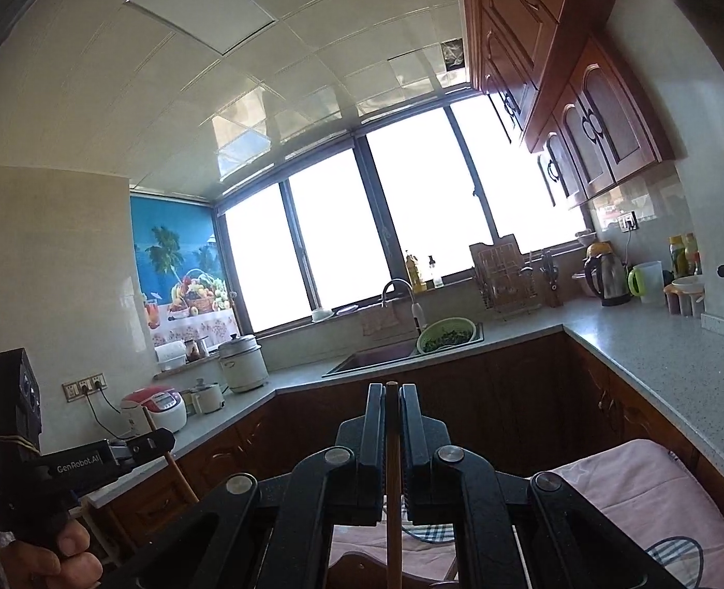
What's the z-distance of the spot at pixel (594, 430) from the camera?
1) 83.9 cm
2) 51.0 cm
1
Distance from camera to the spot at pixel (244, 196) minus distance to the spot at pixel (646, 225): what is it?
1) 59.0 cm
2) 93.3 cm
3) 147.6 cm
3
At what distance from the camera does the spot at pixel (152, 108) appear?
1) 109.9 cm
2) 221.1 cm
1
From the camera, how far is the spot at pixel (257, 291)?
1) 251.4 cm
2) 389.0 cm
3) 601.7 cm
1
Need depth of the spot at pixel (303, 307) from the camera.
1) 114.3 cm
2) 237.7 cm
2
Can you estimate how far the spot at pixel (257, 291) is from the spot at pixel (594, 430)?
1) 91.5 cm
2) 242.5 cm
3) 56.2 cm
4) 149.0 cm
2
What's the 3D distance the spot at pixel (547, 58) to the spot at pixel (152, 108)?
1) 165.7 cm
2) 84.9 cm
1
